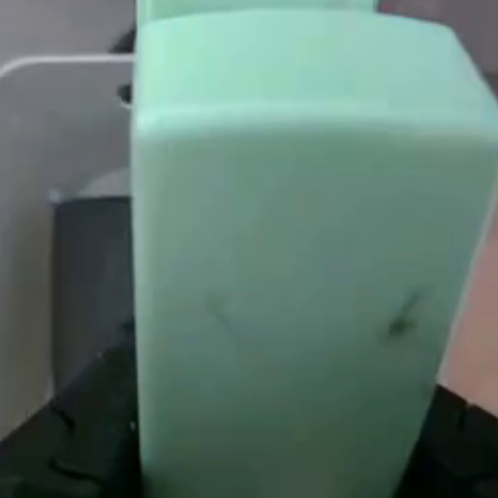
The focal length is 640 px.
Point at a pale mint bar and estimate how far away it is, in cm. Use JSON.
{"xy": [322, 130], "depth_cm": 4.9}
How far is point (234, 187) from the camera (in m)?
0.05
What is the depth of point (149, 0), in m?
0.07
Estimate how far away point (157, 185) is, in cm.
5.3
